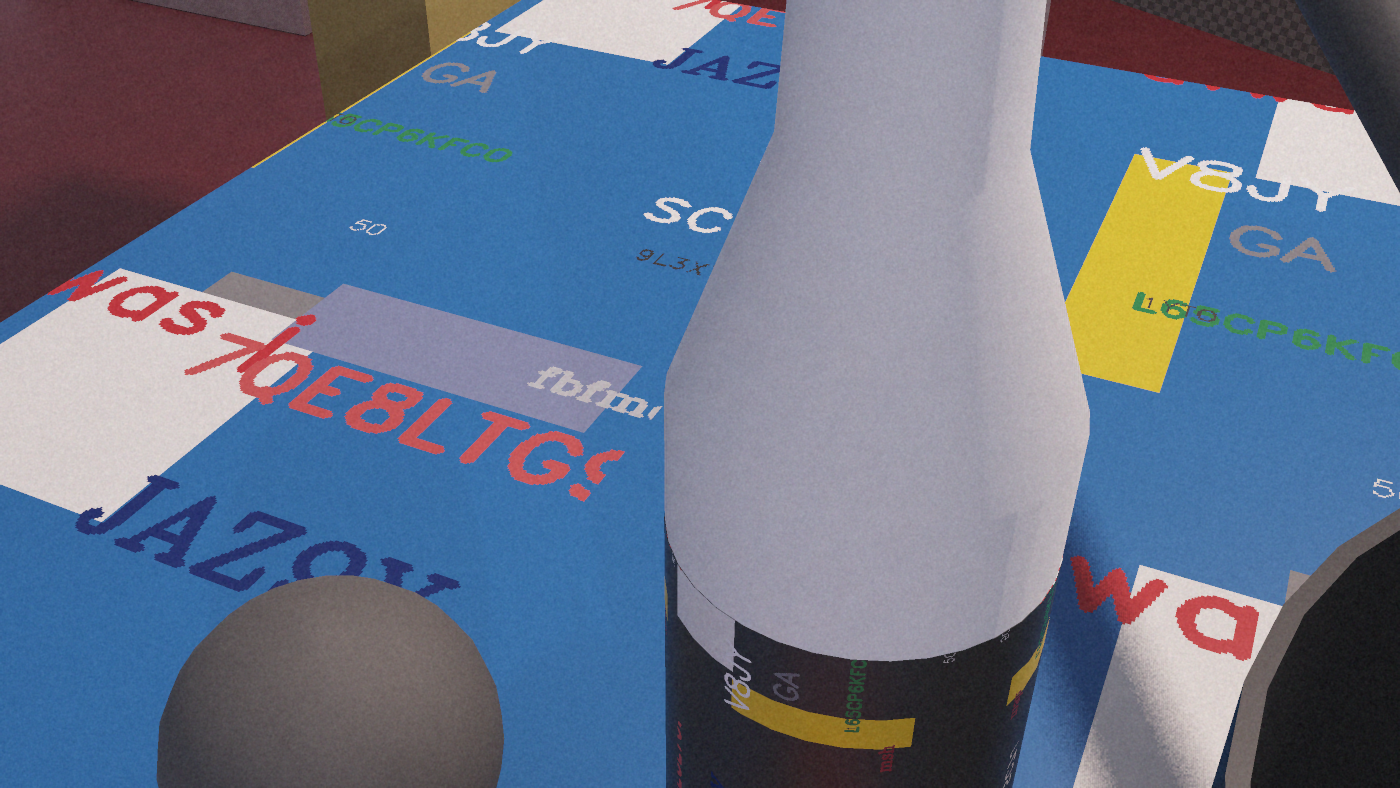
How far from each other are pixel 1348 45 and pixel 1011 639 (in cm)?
20.1

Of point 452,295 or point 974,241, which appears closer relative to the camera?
point 974,241

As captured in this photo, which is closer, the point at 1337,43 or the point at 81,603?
the point at 1337,43

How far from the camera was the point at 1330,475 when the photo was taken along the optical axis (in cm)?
40.2

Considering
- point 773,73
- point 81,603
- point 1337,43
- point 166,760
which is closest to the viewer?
point 166,760

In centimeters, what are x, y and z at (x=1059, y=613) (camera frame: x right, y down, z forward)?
(9.2, 5.6, 35.5)

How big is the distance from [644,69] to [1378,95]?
38.5cm

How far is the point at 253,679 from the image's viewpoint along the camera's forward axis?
0.820 ft

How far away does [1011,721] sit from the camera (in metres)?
0.208

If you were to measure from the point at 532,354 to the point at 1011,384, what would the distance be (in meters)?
0.292

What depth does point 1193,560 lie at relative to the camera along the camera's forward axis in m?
0.372

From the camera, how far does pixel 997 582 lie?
0.600ft

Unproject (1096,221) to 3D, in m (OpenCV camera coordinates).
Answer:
(0.150, -0.065, 0.524)

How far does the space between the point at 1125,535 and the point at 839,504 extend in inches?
9.10

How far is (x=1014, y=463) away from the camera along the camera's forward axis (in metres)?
0.174

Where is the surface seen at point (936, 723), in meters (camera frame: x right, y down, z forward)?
(0.033, 0.047, 0.195)

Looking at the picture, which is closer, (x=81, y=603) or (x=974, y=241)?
(x=974, y=241)

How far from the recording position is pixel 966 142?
158 mm

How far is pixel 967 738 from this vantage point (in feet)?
0.659

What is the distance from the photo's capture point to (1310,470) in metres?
0.404

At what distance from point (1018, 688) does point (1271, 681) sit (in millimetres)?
36

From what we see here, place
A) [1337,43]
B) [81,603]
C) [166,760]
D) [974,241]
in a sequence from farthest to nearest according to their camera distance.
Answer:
[81,603]
[1337,43]
[166,760]
[974,241]

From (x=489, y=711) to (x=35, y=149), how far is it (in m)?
2.599
